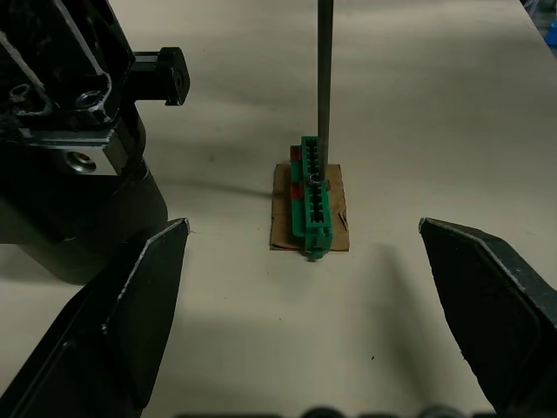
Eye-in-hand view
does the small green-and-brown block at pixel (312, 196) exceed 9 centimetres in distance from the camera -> yes
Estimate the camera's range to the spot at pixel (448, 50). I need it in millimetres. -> approximately 183 millimetres
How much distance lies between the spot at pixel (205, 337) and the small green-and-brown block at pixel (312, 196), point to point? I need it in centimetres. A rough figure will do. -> approximately 5 centimetres
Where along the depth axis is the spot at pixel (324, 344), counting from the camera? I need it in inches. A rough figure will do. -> approximately 4 inches
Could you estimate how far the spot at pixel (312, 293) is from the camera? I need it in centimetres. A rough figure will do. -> approximately 10 centimetres
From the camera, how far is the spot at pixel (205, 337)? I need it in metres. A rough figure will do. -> approximately 0.10 metres
